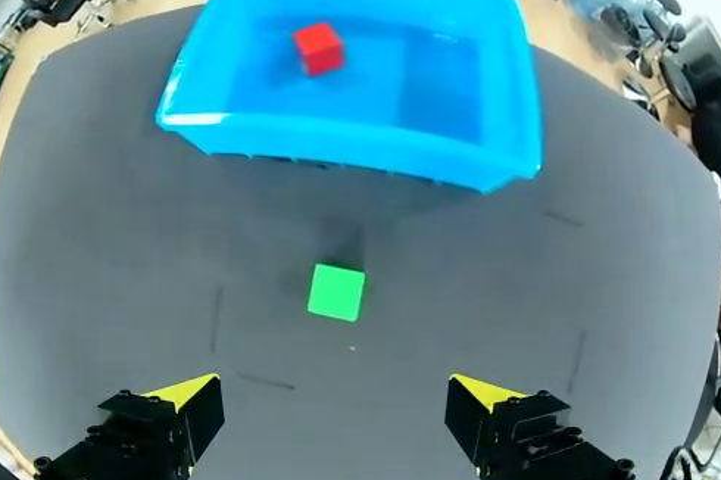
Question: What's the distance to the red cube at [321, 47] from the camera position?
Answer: 18.2 cm

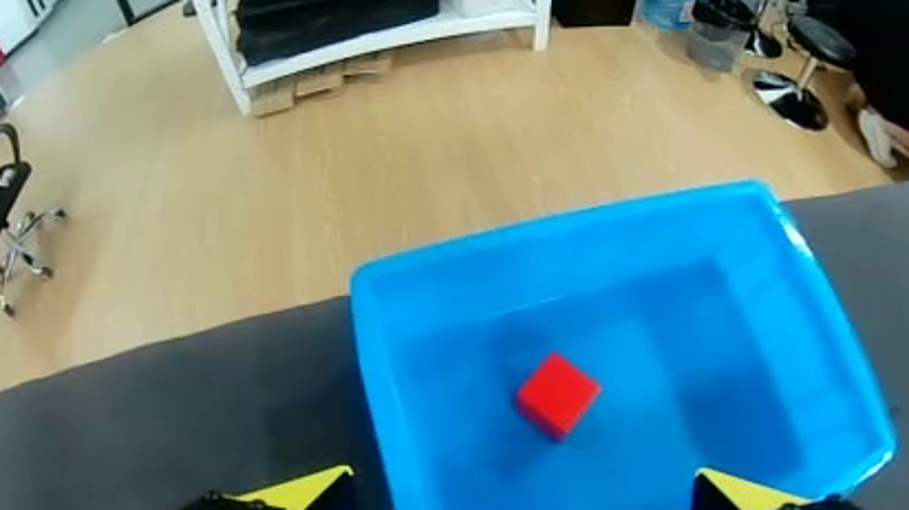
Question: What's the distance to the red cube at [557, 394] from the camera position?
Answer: 21.2 cm

